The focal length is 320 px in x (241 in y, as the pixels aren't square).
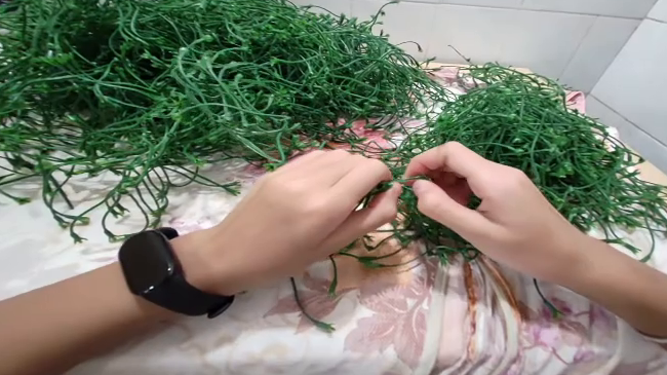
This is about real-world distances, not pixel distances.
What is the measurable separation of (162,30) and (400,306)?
358mm

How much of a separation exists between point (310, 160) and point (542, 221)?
5.00 inches

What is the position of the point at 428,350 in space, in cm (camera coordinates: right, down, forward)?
(5.4, 11.9, 18.5)

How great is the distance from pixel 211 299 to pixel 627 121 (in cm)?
75.6

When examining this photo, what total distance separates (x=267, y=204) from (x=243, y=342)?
0.354 feet

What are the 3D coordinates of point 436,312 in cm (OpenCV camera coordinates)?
(6.3, 9.8, 19.7)

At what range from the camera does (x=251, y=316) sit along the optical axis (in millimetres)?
206

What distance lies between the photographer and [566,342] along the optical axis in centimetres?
17.9

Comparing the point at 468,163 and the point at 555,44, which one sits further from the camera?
the point at 555,44

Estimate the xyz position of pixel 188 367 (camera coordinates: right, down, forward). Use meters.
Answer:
(-0.074, 0.125, 0.198)

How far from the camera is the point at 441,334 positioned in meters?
0.188

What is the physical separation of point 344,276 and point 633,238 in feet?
0.775

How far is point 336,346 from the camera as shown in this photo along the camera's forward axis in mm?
191

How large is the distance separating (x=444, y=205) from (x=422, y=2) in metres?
0.555

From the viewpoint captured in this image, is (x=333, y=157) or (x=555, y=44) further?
(x=555, y=44)

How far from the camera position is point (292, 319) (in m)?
0.203

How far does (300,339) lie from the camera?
0.195m

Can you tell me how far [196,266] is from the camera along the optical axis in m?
0.177

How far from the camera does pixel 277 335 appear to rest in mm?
198

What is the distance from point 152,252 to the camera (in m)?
0.175
